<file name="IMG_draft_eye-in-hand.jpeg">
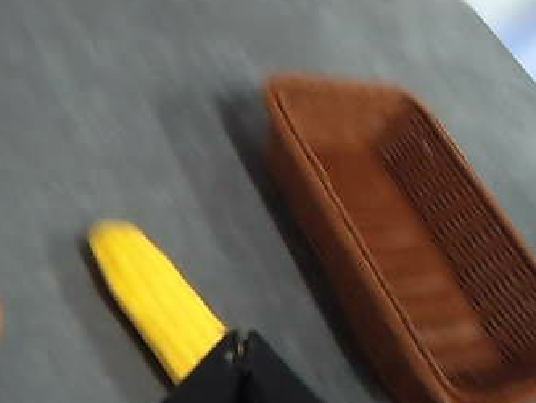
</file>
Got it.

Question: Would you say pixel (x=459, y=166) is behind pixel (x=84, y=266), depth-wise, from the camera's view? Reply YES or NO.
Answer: YES

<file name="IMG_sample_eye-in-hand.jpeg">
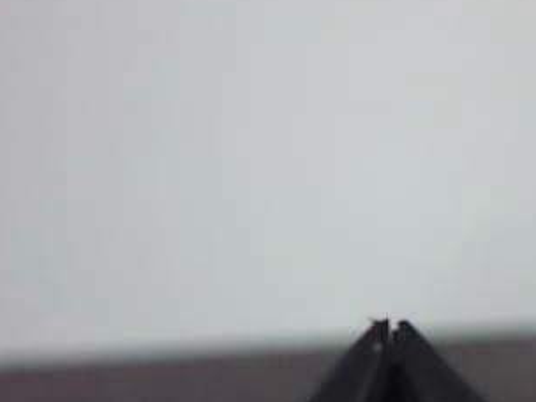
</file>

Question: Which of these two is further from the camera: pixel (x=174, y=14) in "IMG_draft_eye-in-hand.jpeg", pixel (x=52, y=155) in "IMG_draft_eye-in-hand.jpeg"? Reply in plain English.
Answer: Pixel (x=174, y=14) in "IMG_draft_eye-in-hand.jpeg", I'd say.

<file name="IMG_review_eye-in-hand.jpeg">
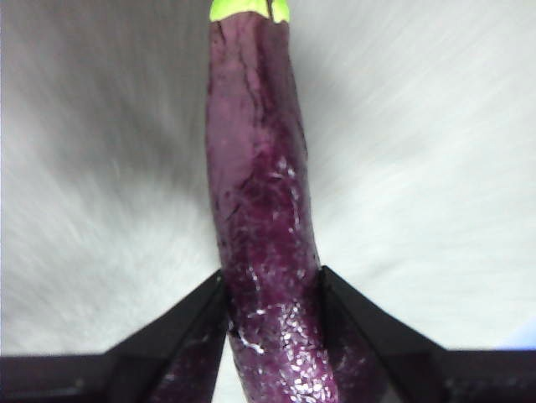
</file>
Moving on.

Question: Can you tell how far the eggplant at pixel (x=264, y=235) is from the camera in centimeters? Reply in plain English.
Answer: Close to 10.3 cm.

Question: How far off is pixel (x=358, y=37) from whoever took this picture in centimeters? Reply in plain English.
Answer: Close to 15.8 cm.

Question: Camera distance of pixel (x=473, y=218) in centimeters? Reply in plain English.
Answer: It's about 18.3 cm away.

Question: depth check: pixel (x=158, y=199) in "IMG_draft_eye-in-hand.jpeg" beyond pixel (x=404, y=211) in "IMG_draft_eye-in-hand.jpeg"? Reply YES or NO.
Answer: NO

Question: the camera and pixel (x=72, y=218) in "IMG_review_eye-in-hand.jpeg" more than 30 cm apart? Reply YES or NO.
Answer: NO

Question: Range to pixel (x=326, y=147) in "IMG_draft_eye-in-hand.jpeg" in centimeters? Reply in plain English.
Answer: Close to 65.5 cm.

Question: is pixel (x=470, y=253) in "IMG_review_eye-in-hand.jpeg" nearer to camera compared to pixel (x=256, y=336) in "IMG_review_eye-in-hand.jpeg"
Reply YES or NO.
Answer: NO

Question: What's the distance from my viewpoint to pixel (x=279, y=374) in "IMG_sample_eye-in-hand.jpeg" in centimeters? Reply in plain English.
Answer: Close to 78.7 cm.

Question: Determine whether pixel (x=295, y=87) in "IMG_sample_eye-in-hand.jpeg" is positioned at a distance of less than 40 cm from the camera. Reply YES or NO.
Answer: NO

